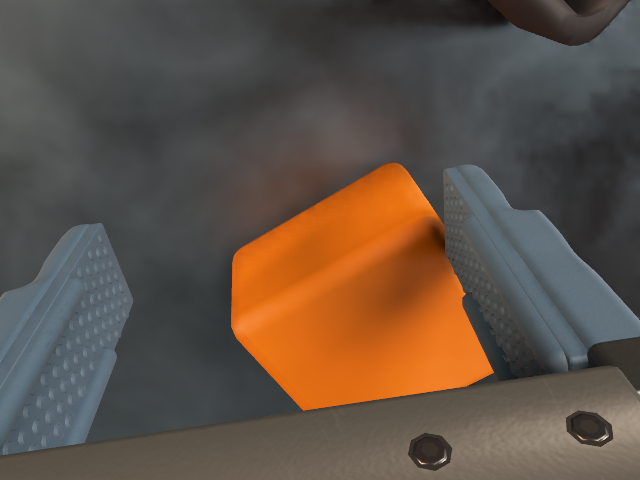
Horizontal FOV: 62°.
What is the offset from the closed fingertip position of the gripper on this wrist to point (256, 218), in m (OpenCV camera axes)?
(-0.013, -0.008, 0.049)

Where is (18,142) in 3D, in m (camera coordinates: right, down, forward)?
(-0.100, -0.032, 0.176)

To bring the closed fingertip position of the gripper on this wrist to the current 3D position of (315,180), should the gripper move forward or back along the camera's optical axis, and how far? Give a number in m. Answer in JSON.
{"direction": "forward", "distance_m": 0.044}

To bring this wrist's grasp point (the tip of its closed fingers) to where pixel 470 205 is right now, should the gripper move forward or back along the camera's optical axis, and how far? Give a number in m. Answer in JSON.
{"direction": "back", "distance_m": 0.028}

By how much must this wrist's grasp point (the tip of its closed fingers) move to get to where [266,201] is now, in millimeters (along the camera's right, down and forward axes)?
(-9, -14, 46)

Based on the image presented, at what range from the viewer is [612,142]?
20.5 centimetres

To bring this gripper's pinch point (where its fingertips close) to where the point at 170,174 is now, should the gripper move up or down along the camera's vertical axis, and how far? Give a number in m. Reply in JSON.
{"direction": "up", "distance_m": 0.023}

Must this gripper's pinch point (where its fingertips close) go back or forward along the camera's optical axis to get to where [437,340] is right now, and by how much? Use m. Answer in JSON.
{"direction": "forward", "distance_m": 0.025}

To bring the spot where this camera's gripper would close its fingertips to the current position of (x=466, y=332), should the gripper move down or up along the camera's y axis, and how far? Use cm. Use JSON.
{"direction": "down", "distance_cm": 3.2}

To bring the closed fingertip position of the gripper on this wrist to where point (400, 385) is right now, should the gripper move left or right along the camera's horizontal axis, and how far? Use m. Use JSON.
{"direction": "right", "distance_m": 0.040}

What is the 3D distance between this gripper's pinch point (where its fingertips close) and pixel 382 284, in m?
0.035

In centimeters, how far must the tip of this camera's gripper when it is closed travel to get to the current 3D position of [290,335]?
3.5

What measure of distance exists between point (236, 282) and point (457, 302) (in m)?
0.075

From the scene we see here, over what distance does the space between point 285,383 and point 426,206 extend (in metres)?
0.076

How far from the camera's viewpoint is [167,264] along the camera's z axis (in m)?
0.207

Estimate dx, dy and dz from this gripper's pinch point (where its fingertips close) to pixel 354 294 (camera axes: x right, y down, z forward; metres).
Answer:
(0.022, 0.017, 0.010)

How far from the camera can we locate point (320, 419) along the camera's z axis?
0.214 feet

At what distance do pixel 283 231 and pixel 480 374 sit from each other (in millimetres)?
87

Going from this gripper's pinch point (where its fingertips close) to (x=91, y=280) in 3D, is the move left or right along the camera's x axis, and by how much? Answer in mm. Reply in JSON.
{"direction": "left", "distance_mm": 47}

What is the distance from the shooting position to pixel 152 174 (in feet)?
0.615
